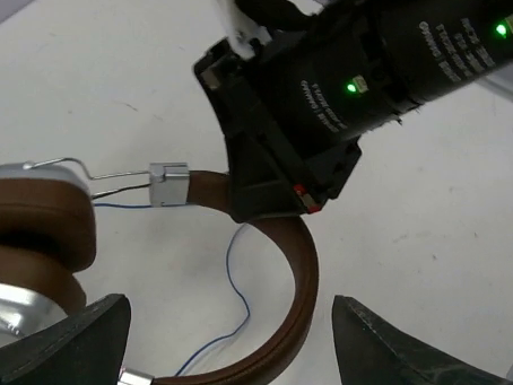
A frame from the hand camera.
Q: Estimate the straight-line distance from the gripper tips to the stacked ear cups at (16, 241). (in mm)
A: approximately 139 millimetres
